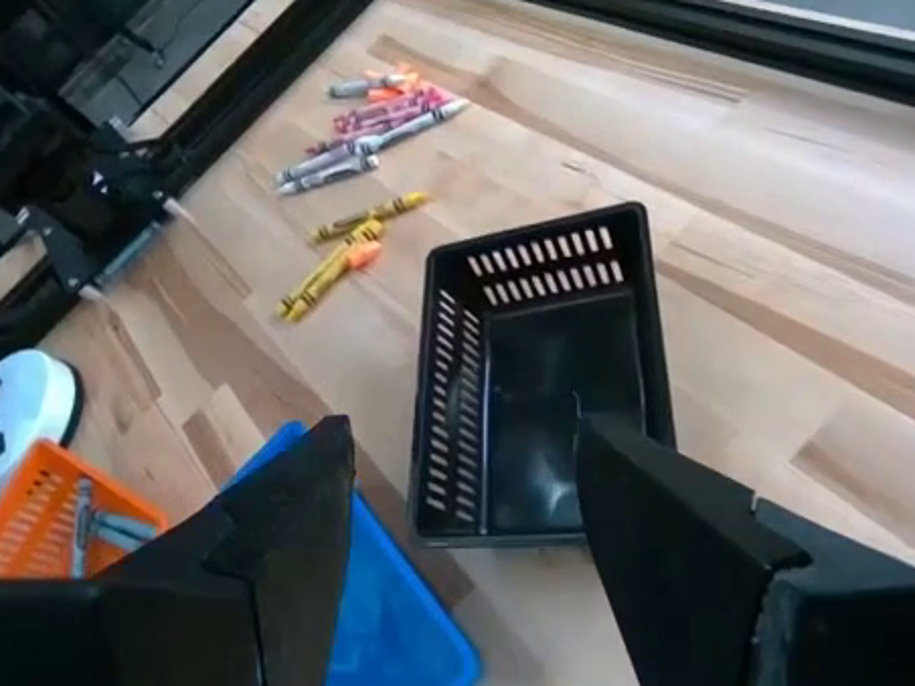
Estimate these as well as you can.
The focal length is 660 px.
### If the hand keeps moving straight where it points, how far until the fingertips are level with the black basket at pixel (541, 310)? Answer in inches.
9.8 in.

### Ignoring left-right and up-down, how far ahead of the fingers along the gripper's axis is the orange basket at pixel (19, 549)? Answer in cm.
24.9 cm.

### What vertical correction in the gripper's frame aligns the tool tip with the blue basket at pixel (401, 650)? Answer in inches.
Down 7.7 in.

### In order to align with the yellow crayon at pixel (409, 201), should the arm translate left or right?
Left.

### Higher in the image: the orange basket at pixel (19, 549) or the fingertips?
The fingertips.

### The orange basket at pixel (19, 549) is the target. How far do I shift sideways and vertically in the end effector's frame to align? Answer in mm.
Left 267 mm; down 227 mm.

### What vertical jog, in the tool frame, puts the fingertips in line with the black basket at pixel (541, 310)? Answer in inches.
Down 2.5 in.

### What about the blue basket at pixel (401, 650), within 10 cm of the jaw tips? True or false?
False.

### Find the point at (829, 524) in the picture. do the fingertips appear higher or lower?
Higher.

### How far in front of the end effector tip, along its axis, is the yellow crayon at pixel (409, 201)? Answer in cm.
35.7 cm.

